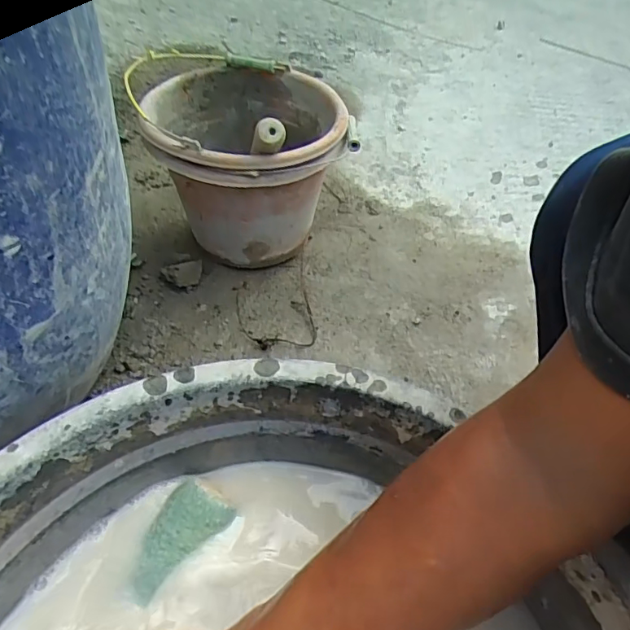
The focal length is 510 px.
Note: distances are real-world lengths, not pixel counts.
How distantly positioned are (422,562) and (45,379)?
0.369 metres

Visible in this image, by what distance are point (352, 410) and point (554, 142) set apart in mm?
907

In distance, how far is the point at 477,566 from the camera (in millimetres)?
287

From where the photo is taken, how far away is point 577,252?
0.270 meters

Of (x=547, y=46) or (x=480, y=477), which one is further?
(x=547, y=46)

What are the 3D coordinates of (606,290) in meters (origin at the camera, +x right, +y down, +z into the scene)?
(0.131, -0.011, 0.231)

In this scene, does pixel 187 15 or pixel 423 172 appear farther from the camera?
pixel 187 15

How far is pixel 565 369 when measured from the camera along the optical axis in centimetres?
25.5

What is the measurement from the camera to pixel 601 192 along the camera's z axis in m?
0.263

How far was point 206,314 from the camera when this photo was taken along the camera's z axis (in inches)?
30.61

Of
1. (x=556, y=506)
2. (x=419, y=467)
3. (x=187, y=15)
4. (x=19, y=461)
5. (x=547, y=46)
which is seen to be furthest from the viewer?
(x=187, y=15)

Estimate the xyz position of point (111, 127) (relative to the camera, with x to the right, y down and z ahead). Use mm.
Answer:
(-183, -169, 461)

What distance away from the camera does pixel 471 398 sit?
0.698 metres

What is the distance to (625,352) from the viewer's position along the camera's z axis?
22.0 centimetres

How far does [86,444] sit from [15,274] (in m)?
0.139

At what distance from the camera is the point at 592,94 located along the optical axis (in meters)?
1.181

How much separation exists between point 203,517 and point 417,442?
7.52 inches

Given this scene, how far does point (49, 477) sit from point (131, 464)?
63 mm

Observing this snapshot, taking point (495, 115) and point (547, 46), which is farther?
point (547, 46)

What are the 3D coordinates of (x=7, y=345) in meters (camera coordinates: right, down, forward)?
(-0.243, 0.024, 0.406)

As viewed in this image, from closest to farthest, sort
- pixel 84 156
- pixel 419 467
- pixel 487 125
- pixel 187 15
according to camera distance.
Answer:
pixel 419 467 → pixel 84 156 → pixel 487 125 → pixel 187 15

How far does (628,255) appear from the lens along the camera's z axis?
224 mm

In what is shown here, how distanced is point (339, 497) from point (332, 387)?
120 mm
